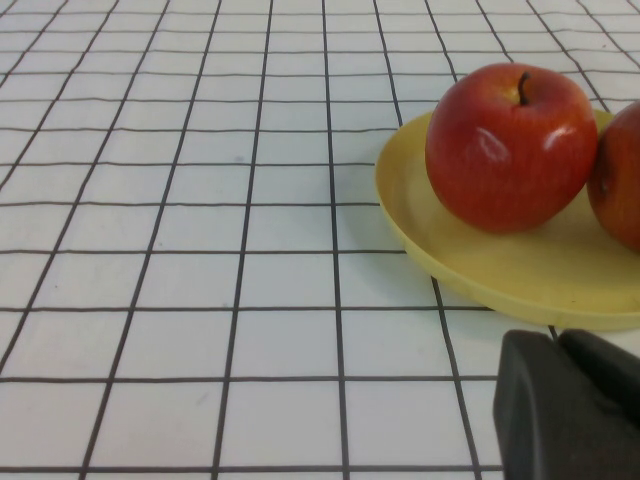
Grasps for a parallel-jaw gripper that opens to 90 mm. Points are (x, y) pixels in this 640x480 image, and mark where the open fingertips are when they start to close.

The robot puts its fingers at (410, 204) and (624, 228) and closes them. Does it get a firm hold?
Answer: No

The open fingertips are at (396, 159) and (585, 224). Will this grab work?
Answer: No

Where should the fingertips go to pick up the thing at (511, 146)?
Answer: [[414, 133], [606, 166]]

